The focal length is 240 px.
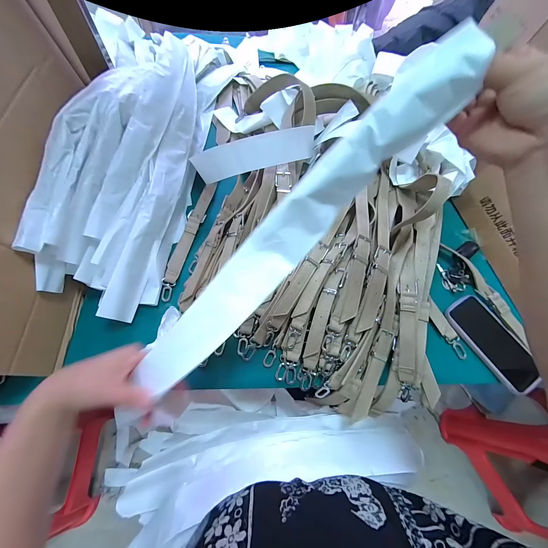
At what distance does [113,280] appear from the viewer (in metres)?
0.411

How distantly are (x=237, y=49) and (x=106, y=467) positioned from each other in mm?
1642

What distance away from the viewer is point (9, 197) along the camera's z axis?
36.2 cm

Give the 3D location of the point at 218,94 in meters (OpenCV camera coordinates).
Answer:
(-0.166, -0.536, 0.717)

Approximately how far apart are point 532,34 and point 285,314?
0.739 meters

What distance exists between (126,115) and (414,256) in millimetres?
609

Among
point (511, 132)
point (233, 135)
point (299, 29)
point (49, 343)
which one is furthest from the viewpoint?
point (299, 29)

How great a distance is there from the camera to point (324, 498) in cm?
22.5

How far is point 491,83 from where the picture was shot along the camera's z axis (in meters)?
0.197

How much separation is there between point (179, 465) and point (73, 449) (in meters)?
0.721

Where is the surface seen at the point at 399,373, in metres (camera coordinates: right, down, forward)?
(0.208, 0.165, 0.399)

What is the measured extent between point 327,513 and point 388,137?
33.2cm

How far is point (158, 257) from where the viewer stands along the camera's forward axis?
18.47 inches

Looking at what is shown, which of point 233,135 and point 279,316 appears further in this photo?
point 233,135

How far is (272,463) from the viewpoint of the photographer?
35.1 centimetres

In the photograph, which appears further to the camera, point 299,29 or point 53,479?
point 299,29

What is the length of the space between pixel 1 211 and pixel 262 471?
1.744ft

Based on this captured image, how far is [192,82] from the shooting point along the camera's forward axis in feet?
1.957

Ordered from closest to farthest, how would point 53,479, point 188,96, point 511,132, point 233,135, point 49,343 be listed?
point 511,132
point 53,479
point 49,343
point 188,96
point 233,135

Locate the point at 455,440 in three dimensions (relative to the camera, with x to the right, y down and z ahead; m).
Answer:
(0.724, 0.665, 0.960)

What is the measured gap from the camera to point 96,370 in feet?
0.857

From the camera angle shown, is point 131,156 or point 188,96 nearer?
point 131,156

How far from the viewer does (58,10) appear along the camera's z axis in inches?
17.08
